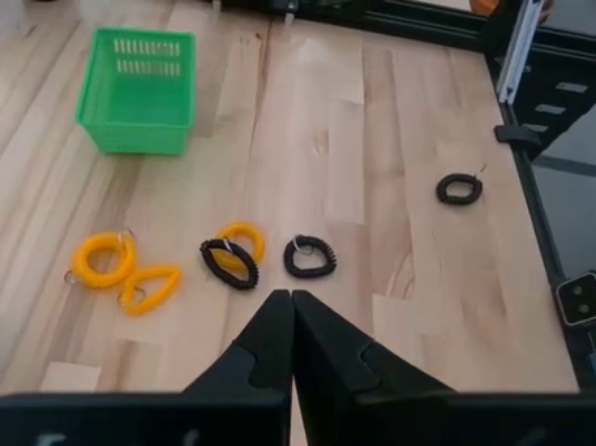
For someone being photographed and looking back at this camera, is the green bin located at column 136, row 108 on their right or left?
right

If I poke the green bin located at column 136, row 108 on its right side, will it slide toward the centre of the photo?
no

